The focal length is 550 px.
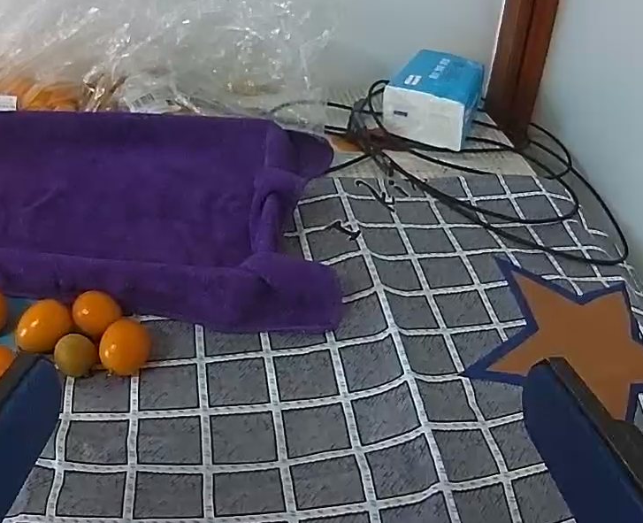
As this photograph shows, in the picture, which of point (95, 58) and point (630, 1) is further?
point (95, 58)

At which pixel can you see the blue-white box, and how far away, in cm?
(437, 99), 52.7 cm

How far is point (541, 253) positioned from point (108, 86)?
1.492 feet

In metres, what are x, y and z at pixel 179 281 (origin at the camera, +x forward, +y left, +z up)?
(0.347, 0.092, -0.014)

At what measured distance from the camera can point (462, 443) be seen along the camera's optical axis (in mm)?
298

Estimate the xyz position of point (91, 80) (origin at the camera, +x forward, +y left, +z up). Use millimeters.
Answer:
(534, 252, 195)

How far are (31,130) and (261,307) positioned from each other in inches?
12.46

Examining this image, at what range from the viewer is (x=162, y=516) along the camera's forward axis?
257 millimetres

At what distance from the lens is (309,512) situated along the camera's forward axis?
267 millimetres

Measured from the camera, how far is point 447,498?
0.877 feet

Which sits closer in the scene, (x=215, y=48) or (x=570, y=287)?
(x=570, y=287)

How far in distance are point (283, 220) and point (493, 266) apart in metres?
0.171

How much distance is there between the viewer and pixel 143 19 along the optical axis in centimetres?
53.0

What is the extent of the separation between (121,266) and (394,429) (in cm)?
20.1

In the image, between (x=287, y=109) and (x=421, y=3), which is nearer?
(x=287, y=109)

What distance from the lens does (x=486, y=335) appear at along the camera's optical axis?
369 millimetres

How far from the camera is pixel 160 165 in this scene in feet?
1.574

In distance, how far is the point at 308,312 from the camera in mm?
360
